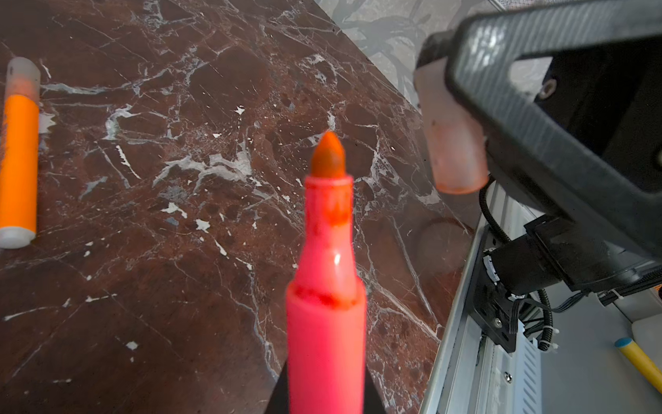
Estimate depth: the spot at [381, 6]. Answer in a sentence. Its depth is about 0.611 meters.
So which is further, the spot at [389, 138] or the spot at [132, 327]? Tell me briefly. The spot at [389, 138], by depth.
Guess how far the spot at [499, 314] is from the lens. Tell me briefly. Roughly 0.318 meters.
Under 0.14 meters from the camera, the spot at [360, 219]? Nope.
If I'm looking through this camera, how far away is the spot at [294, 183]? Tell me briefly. Depth: 0.278 meters.
